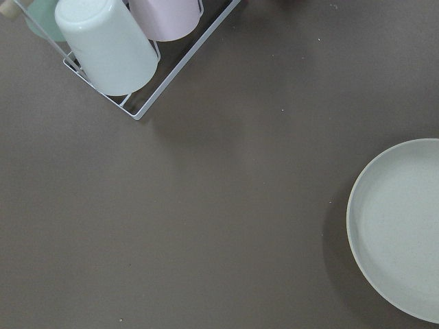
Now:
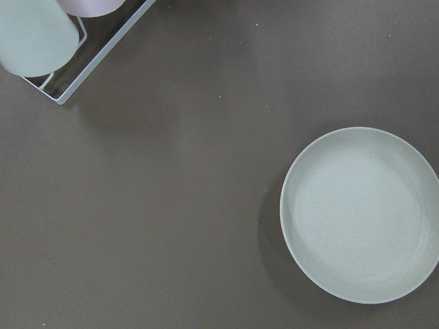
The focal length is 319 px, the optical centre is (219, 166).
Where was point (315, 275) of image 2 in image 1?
[384, 290]
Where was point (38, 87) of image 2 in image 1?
[118, 104]
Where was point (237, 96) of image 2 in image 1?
[300, 109]
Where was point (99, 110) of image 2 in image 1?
[170, 124]
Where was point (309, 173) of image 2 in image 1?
[376, 185]
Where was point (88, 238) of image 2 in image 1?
[159, 243]
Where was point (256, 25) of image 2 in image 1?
[319, 39]
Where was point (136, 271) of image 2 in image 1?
[203, 276]
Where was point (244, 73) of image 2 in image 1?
[307, 87]
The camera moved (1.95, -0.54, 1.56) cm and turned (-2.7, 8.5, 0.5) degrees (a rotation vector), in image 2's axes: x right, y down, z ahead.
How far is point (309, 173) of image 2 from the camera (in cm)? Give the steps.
Same point in image 1: (376, 185)
Lens distortion: small
With the camera's turn undone = (376, 185) rotated by (2.7, -8.5, -0.5) degrees = (321, 168)
Shift in x = 321 - 309 = 12 px
Pixels from centre = 321 - 219 = 102 px
Depth = (focal length * move right - pixels from centre * move ahead) / shift = (319 * 1.95 - 102 * 1.56) / 12 = (622.05 - 159.12) / 12 = 462.93 / 12 = 38.6 cm
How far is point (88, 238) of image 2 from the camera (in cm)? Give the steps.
Same point in image 1: (159, 243)
Lens distortion: small
With the camera's turn undone = (159, 243) rotated by (2.7, -8.5, -0.5) degrees = (110, 231)
Shift in x = 110 - 88 = 22 px
Pixels from centre = 110 - 219 = -109 px
Depth = (focal length * move right - pixels from centre * move ahead) / shift = (319 * 1.95 - (-109) * 1.56) / 22 = (622.05 - (-170.04)) / 22 = 792.09 / 22 = 36.0 cm
